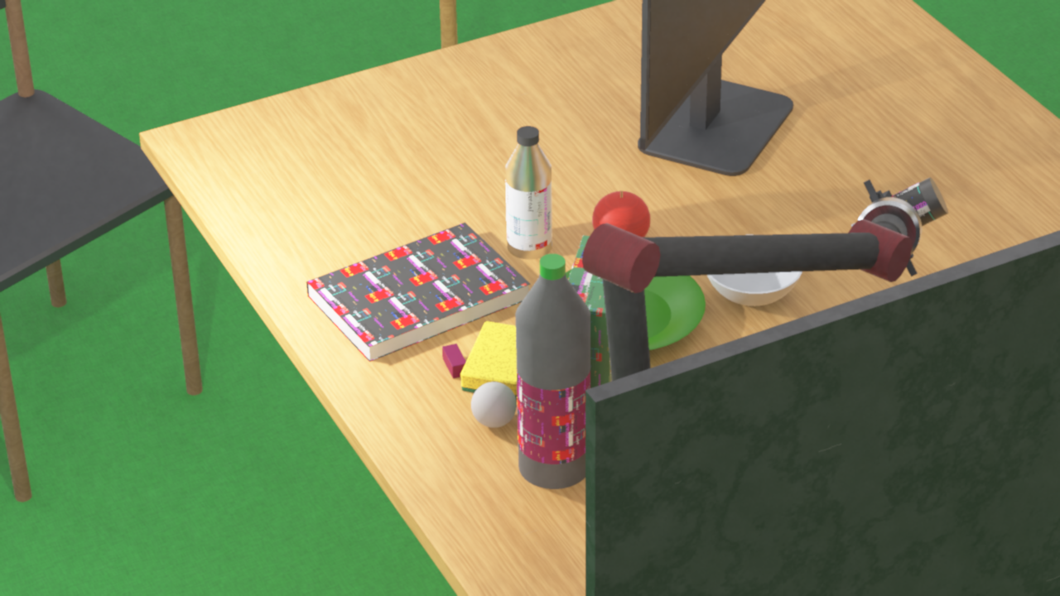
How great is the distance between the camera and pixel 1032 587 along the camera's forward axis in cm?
292.9

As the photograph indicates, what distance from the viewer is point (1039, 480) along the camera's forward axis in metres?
2.825

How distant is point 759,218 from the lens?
3.573 meters

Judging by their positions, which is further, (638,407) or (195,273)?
(195,273)

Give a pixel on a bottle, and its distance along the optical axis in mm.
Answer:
(552, 378), 3026 mm

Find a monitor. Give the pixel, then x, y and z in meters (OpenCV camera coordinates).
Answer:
(715, 104), at (0.268, -0.280, 3.742)

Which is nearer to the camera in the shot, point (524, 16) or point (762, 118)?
point (762, 118)

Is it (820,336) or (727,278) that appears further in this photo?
(727,278)

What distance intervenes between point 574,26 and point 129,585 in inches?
45.31

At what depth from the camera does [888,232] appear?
2897 mm

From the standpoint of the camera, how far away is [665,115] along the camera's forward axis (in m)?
3.527

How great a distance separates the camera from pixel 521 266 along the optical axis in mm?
3491

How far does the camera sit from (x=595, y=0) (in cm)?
561.5

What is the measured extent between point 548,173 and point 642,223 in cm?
14.9

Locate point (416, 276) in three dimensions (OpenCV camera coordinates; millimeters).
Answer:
(-151, -28, 3435)

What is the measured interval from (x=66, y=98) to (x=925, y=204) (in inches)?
103.68

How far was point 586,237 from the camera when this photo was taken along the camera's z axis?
3.187 meters

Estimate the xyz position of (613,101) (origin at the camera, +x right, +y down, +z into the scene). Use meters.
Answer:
(0.123, -0.290, 3.815)

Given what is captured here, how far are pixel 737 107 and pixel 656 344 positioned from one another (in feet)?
1.922
